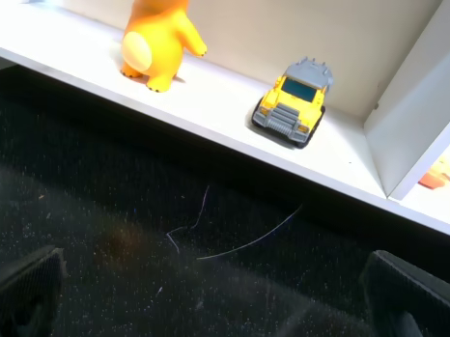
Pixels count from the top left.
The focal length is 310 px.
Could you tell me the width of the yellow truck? 5.4 cm.
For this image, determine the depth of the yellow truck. 29.4 cm.
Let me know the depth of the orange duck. 30.6 cm.
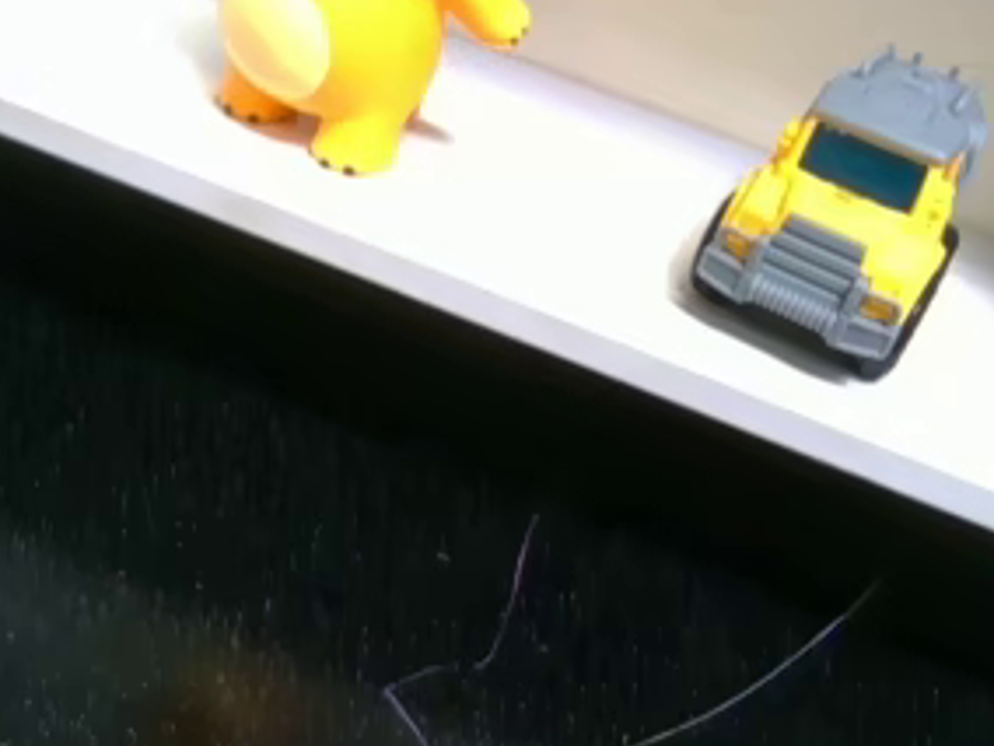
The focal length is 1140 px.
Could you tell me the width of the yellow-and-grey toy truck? 5.4 cm.
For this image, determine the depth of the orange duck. 30.5 cm.
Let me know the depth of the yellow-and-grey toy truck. 29.6 cm.
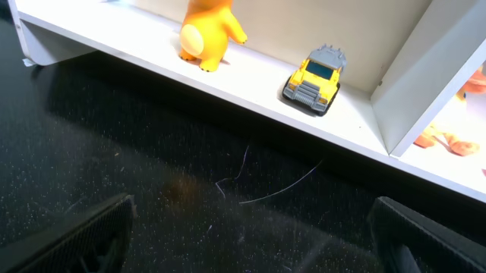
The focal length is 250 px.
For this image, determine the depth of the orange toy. 30.6 cm.
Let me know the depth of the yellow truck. 29.6 cm.
